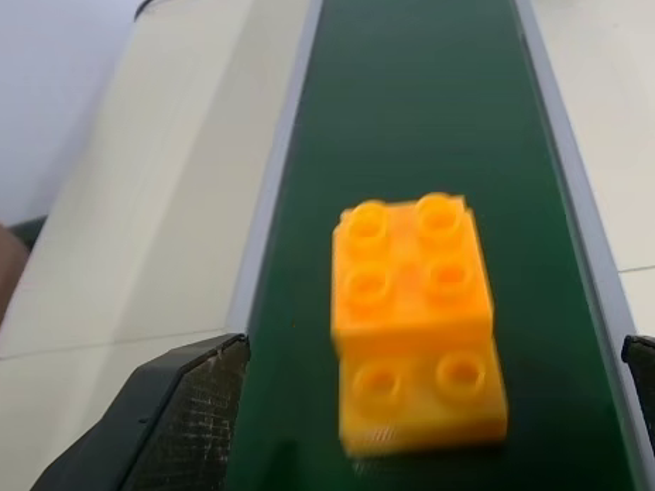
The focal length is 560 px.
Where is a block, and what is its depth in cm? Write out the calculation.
Position in the image: (408, 270)
Endpoints: (332, 284), (483, 265)
Size in the image = √((483 − 332)² + (284 − 265)²) = 152 px
True size ≈ 2.9 cm
Depth = focal length × true size ÷ size in the image = 560 × 2.9 ÷ 152 = 10.7 cm
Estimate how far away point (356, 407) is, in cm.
9.9
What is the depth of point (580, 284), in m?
0.126
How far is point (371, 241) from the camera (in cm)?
11.2
